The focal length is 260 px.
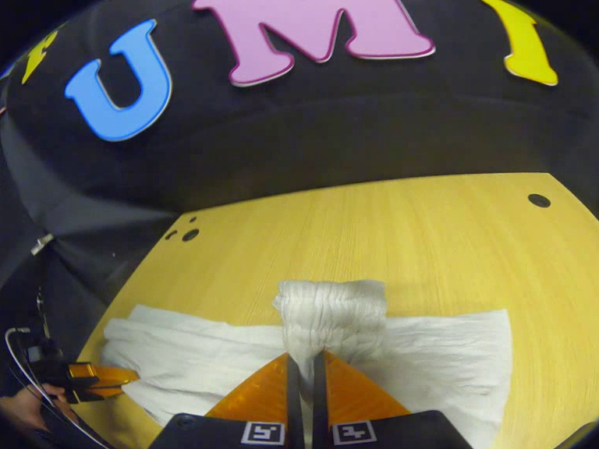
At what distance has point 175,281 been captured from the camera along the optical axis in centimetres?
53.4

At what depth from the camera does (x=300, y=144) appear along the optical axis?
54.4cm

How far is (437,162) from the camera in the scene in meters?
0.521

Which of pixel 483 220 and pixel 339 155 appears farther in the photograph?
pixel 339 155

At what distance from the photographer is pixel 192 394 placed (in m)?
0.230

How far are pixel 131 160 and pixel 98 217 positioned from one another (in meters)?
0.350

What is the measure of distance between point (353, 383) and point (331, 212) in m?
0.488

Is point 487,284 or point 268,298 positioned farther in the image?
point 268,298

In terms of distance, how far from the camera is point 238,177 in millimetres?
652

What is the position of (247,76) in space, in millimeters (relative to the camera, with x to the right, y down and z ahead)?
(-96, -318, 385)

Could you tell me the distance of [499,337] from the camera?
0.186 metres

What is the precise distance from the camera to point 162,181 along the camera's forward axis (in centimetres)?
66.9

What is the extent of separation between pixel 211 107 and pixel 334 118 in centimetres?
26.2

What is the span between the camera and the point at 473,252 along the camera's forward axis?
32.3 centimetres

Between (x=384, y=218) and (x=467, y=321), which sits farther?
(x=384, y=218)

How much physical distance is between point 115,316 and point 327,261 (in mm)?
558

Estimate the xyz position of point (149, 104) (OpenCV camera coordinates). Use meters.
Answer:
(-0.344, -0.327, 0.439)

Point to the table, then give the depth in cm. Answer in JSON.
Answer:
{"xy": [427, 227], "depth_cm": 41.2}

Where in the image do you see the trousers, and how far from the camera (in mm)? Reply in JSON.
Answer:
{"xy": [450, 358], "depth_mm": 193}

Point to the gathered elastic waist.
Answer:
(332,310)
